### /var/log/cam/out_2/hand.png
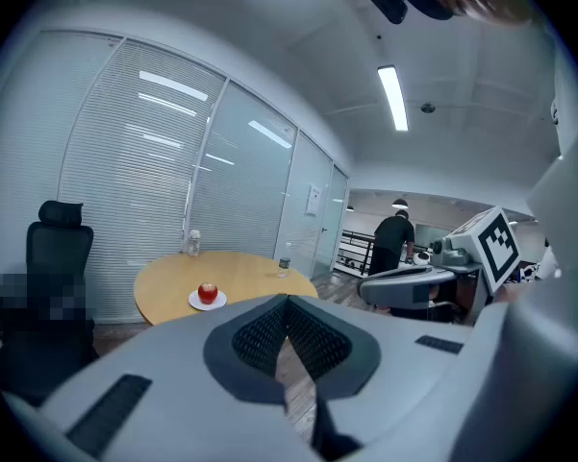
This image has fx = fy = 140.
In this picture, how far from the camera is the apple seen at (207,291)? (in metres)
approximately 0.475m
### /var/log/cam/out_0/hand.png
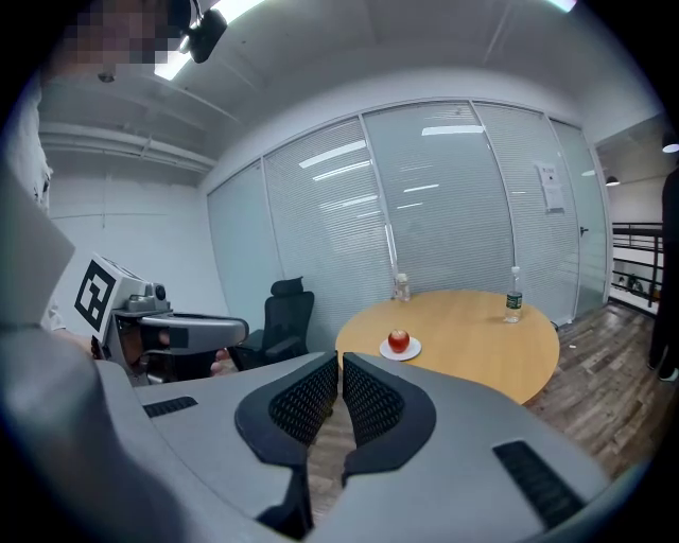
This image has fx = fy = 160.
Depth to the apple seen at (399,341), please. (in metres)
approximately 0.501m
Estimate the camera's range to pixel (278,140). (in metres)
approximately 1.339m
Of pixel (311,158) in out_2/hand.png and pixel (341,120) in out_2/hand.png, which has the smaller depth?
pixel (311,158) in out_2/hand.png
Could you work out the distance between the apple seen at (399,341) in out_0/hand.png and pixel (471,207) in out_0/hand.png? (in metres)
approximately 1.222m
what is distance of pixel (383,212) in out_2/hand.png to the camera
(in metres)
approximately 4.529m
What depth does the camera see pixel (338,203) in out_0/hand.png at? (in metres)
approximately 1.295m
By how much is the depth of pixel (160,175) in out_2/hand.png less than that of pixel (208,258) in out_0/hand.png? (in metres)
0.933m
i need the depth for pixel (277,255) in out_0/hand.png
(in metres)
approximately 1.518m
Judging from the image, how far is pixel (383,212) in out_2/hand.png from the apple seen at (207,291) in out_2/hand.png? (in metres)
approximately 5.487m
